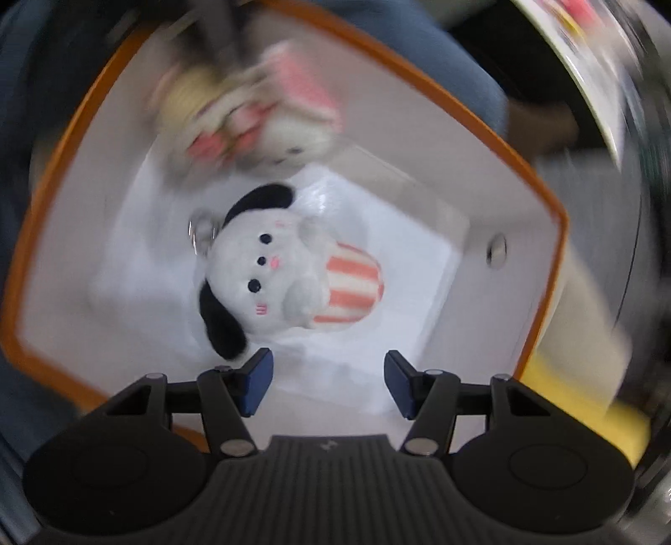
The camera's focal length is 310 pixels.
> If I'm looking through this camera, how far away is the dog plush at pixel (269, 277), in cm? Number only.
17
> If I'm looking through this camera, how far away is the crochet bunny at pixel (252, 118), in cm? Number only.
17
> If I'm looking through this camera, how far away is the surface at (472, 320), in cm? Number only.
24
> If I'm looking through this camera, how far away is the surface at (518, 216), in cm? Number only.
22
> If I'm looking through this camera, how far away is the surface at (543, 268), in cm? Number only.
19
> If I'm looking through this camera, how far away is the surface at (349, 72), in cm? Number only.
16
